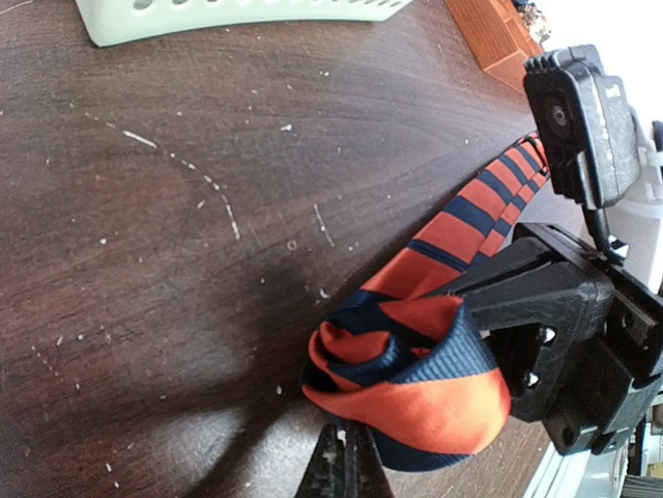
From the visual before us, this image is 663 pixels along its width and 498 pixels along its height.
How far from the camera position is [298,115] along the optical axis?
0.467 feet

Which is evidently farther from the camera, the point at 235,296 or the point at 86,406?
the point at 235,296

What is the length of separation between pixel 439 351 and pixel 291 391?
0.057 meters

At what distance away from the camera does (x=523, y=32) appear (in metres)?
0.374

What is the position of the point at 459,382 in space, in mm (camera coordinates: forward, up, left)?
(84, -32, -31)

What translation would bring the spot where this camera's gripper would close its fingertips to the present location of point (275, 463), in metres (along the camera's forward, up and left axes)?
(0.010, -0.017, 0.023)

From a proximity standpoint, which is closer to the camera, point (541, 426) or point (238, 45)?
point (238, 45)

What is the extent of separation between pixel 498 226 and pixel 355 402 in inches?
7.29

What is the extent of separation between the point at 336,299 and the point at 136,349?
0.247 feet

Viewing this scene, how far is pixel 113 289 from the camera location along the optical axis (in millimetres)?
85

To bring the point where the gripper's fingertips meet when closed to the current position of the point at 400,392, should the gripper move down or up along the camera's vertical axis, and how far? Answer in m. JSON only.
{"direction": "up", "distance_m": 0.019}

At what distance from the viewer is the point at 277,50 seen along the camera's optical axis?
14.2cm

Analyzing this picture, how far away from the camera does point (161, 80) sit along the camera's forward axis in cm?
10.5

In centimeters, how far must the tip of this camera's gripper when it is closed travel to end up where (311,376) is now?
2.4

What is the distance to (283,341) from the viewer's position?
0.382ft

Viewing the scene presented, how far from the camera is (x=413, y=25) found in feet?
0.794

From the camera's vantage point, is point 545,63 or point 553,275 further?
point 553,275

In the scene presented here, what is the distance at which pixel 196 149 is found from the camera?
0.110 metres

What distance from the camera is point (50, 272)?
74 mm

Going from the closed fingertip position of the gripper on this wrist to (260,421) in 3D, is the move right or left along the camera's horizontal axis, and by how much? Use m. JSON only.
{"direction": "left", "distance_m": 0.028}

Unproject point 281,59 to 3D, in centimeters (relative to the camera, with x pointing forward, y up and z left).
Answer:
(14.3, 9.3, 2.8)

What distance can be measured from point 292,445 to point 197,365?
1.73 inches

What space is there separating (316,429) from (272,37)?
0.563 feet

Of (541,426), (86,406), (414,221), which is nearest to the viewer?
(86,406)

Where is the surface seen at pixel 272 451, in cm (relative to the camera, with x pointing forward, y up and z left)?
(10.4, -6.5, 2.3)

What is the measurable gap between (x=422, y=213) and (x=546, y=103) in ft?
0.310

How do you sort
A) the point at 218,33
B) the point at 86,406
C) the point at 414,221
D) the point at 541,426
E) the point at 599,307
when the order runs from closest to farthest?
the point at 86,406
the point at 599,307
the point at 218,33
the point at 414,221
the point at 541,426
